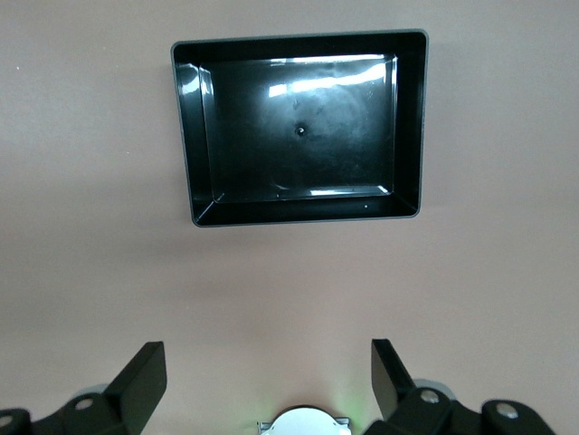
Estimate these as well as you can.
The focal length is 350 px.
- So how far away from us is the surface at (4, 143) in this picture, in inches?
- about 22.3 in
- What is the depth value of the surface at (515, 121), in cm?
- about 54.6 cm
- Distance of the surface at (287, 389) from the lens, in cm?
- about 70.0 cm
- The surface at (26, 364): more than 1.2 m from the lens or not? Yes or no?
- no
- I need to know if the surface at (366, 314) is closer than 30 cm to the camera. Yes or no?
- no
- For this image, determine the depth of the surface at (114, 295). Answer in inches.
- about 25.4 in
